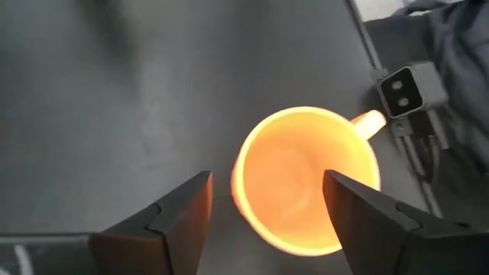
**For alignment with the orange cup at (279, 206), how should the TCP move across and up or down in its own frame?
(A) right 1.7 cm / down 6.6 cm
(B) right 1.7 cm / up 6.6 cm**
(A)

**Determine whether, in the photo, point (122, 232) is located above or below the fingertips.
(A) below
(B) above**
(A)

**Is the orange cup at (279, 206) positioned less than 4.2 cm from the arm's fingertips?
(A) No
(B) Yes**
(A)

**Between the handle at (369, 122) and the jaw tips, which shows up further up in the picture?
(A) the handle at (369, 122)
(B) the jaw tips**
(A)

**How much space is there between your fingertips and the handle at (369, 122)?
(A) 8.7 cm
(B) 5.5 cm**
(A)

